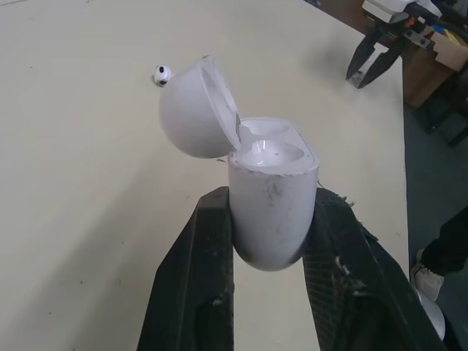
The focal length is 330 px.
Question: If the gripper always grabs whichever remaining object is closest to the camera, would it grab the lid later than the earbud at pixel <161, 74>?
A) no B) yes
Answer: A

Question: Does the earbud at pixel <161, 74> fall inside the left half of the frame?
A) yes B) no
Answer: A

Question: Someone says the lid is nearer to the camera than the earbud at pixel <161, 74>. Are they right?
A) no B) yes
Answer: B

